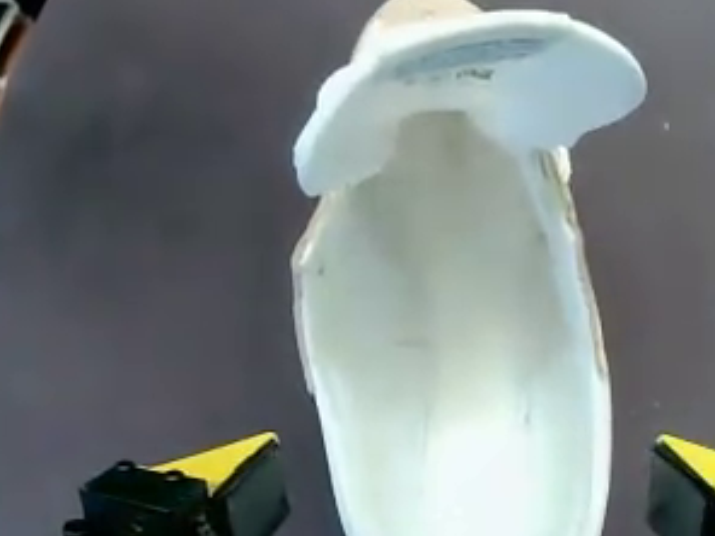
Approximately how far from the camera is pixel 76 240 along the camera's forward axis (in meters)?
0.289

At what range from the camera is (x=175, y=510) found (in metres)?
0.074

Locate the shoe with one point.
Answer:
(460, 389)

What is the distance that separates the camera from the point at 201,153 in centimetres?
28.9

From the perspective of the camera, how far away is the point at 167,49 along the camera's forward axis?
325 mm

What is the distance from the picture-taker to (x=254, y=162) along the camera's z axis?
279 millimetres

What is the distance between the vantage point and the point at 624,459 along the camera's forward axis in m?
0.198

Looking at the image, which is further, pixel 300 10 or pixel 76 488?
pixel 300 10

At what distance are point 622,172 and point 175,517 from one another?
0.836ft

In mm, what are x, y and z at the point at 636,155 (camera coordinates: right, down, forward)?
(149, -62, 240)

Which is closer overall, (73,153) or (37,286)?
(37,286)

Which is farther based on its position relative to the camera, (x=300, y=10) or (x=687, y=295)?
(x=300, y=10)

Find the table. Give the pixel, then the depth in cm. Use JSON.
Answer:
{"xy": [143, 148], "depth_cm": 29.9}

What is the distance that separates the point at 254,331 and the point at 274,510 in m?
0.147

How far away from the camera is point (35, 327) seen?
278mm

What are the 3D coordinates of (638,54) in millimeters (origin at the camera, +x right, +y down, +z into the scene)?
(169, -135, 260)

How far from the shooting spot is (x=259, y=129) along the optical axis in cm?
28.6

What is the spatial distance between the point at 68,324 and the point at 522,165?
0.882 ft

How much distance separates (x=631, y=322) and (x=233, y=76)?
0.896 feet
